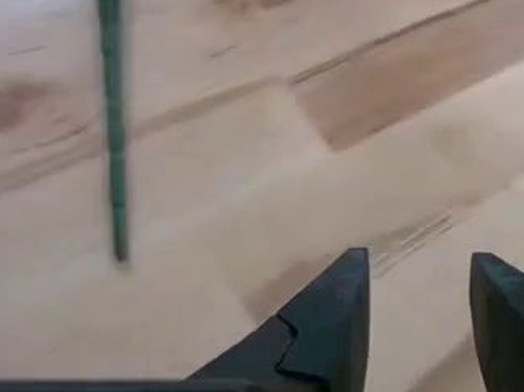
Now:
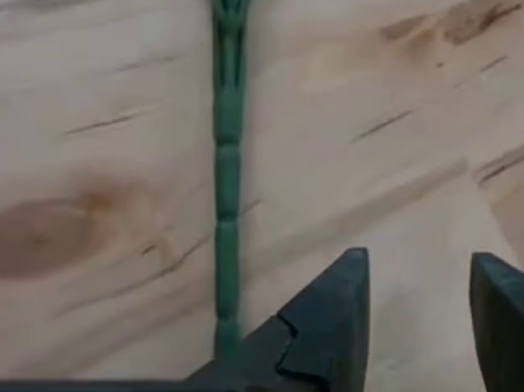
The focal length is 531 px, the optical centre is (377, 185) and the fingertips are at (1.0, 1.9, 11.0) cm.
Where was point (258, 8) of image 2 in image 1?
out of view
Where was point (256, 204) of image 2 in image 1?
[133, 96]
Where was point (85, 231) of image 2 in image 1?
[14, 110]
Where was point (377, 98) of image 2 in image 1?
[213, 38]
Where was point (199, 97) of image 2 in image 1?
[90, 34]
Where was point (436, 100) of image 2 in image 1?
[255, 39]
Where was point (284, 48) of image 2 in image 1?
[148, 8]
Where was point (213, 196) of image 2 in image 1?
[103, 90]
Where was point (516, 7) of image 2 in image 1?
out of view
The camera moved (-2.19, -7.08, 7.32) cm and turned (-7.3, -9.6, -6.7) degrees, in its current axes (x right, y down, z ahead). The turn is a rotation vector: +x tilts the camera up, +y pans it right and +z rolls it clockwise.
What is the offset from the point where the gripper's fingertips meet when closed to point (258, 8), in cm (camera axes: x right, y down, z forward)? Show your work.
Match in image 1: out of view, so can't triangulate
Depth: about 14.3 cm
Right of the camera = (x - centre x) * depth / focal length = (258 - 377) * 14.3 / 531 = -3.2 cm
Down from the camera = (y - centre y) * depth / focal length = (8 - 185) * 14.3 / 531 = -4.8 cm
From the fingertips = (right, down, depth) - fingertips = (-3.2, -4.8, 14.3) - (1.0, 1.9, 11.0) = (-4.2, -6.7, 3.3) cm
Would the fingertips close on that exact spot? no
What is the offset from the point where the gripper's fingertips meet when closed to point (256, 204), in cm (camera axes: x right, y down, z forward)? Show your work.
Match in image 1: (133, 96)
Lens distortion: small
With the camera's turn undone = (133, 96) rotated by (7.3, 9.6, 6.7) degrees = (243, 10)
Parallax in y = 10 - 204 = -194 px
Pixels from centre = 10 - 185 = -175 px
Depth = (focal length * move down - pixels from centre * move ahead) / parallax = (531 * (-7.08) - (-175) * 7.32) / (-194) = (-3759.48 - (-1281)) / (-194) = -2478.48 / (-194) = 12.8 cm
Right of the camera = (x - centre x) * depth / focal length = (256 - 377) * 12.8 / 531 = -2.9 cm
Down from the camera = (y - centre y) * depth / focal length = (204 - 185) * 12.8 / 531 = 0.5 cm
From the fingertips = (right, down, depth) - fingertips = (-2.9, 0.5, 12.8) - (1.0, 1.9, 11.0) = (-3.9, -1.4, 1.8) cm
Would the fingertips close on that exact spot? no
